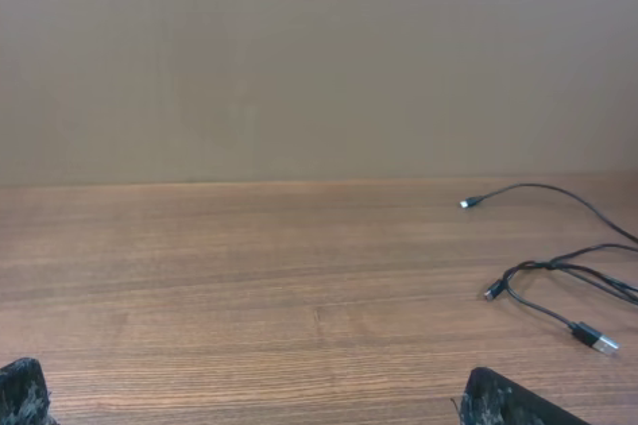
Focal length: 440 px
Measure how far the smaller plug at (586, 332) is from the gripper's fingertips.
14.2 inches
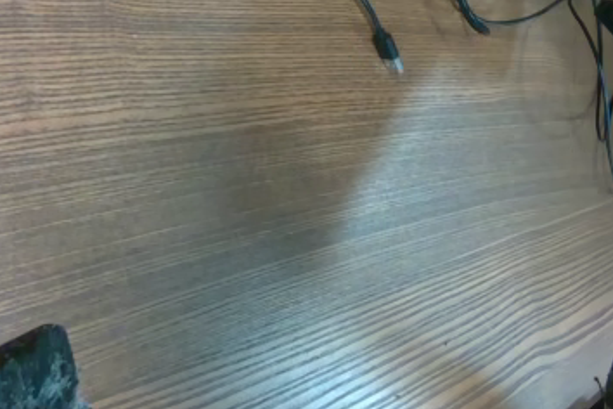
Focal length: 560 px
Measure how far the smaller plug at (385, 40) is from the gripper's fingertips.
11.5 inches
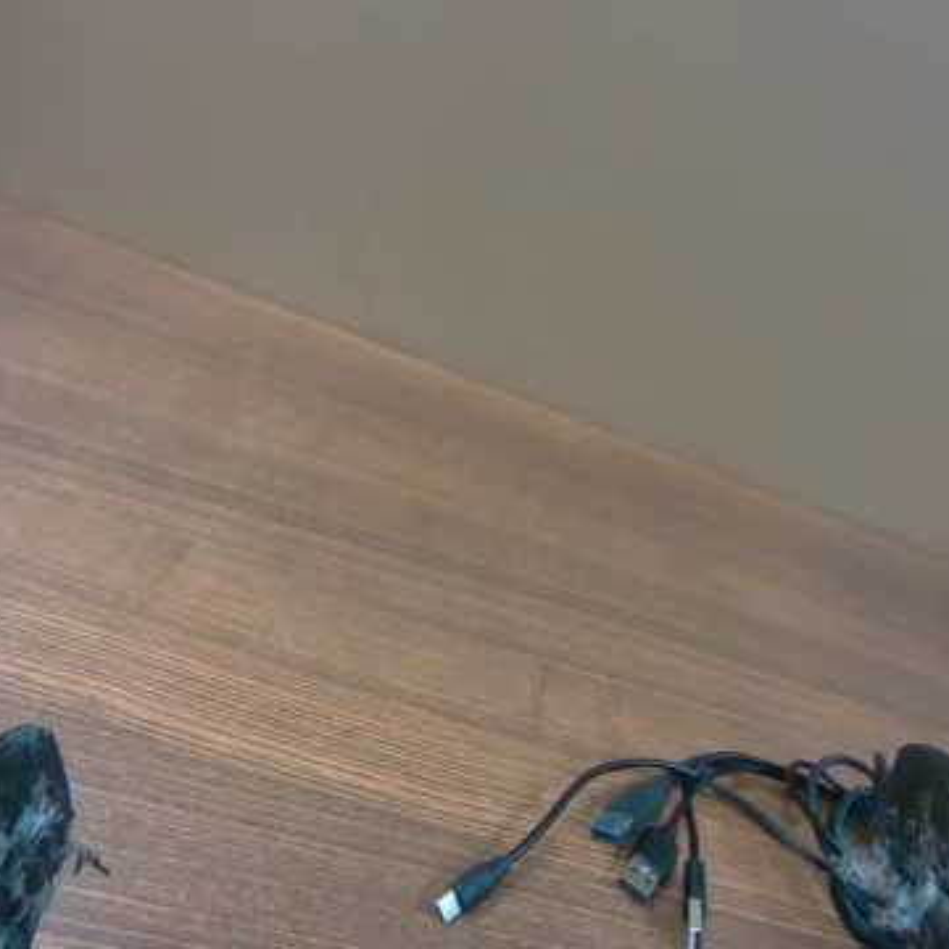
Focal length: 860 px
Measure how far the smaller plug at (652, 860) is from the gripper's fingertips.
9.8 inches
